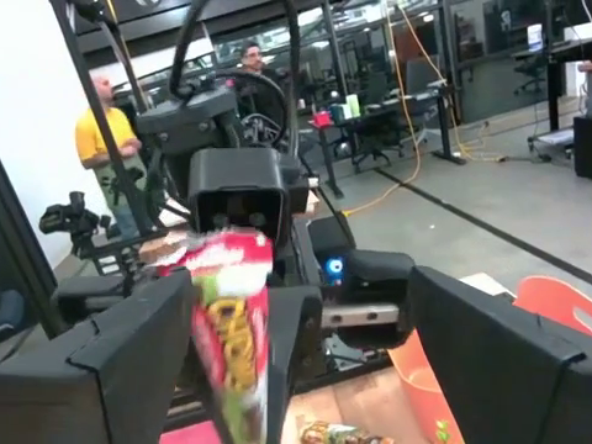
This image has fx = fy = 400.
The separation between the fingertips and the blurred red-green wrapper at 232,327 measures three centimetres.
